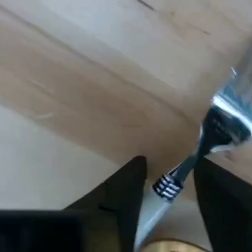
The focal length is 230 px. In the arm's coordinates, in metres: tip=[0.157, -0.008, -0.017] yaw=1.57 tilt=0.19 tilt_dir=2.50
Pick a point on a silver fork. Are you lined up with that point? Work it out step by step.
Silver fork: pixel (238, 104)
Where the gripper would land: (168, 165)
Offset right in the image ≈ 0.024 m
Offset up in the image ≈ 0.031 m
Image right, in the arm's axes = (cos(yaw), sin(yaw)) = (cos(1.57), sin(1.57)) = (0.001, 1.000)
Image up, in the arm's axes = (-sin(yaw), cos(yaw)) = (-1.000, 0.001)
Move = offset right × image right + offset up × image up = 0.024 × (0.001, 1.000) + 0.031 × (-1.000, 0.001) = (-0.031, 0.024) m
New position = tip + move = (0.157, -0.008) + (-0.031, 0.024) = (0.126, 0.016) m
Distance to move = √((-0.031)² + 0.024²) = 0.039 m
Lined up (within 0.02 m)? 0.039 ≥ 0.02, so no
